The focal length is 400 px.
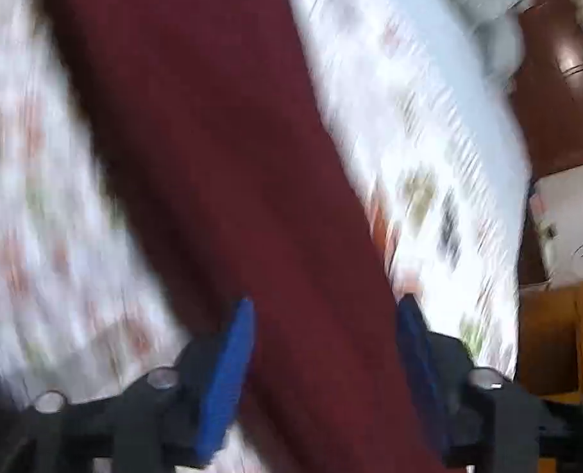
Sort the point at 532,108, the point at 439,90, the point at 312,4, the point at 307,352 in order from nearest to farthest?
1. the point at 307,352
2. the point at 312,4
3. the point at 439,90
4. the point at 532,108

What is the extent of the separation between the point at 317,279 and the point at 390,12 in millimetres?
535

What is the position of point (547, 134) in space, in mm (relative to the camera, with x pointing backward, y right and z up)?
(-1597, 1256, 492)

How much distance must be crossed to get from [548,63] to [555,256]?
1098 mm

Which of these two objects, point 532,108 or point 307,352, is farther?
point 532,108

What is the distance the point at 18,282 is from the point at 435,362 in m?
0.145

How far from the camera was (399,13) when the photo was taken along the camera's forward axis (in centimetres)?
60.7

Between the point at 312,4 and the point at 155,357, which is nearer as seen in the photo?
the point at 155,357

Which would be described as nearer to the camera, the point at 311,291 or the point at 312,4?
the point at 311,291

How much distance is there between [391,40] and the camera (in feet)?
1.654

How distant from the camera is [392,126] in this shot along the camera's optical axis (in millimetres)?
397

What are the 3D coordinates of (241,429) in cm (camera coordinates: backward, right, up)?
(-17.1, -2.5, -9.2)

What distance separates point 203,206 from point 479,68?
1457 millimetres

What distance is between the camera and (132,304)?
15.1 centimetres

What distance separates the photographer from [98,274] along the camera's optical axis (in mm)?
145

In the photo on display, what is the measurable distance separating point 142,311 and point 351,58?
0.321 m

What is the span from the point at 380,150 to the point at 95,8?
10.92 inches

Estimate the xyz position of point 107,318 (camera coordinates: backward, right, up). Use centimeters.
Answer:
(-14.3, -7.4, -3.4)

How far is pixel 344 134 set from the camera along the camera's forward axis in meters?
0.313

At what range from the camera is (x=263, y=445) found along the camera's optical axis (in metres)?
0.177

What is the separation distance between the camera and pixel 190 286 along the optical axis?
0.557ft

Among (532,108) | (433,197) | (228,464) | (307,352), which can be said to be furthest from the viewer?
(532,108)

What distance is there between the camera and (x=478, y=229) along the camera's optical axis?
566mm
